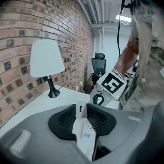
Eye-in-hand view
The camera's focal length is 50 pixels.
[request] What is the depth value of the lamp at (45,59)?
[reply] 17.5 cm
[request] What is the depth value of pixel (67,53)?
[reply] 55.2 cm
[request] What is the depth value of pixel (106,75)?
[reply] 13.6 cm
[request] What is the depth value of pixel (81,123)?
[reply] 18.7 cm
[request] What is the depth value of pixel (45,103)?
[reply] 26.0 cm
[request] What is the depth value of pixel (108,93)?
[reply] 16.6 cm
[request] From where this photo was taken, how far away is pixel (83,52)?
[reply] 101.1 cm
